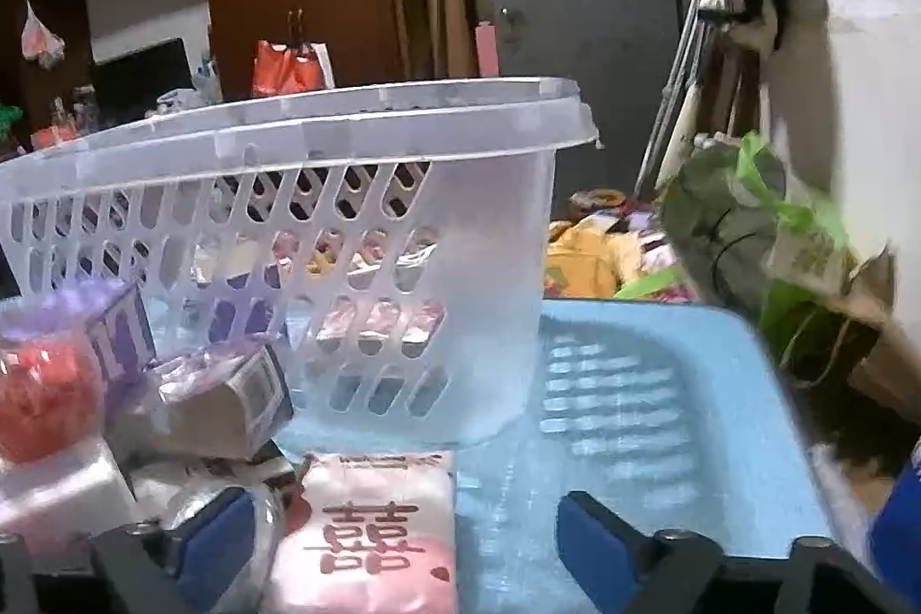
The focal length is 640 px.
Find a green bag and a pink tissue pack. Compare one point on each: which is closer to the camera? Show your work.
Green bag: at (748, 241), depth: about 84.7 cm
Pink tissue pack: at (369, 565), depth: about 15.8 cm
Compare the depths: 15.8 < 84.7
Closer: pink tissue pack
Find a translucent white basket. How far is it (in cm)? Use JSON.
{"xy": [280, 258], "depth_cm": 22.0}
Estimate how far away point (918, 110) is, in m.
0.581
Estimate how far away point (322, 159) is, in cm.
18.4
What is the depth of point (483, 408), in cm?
24.7
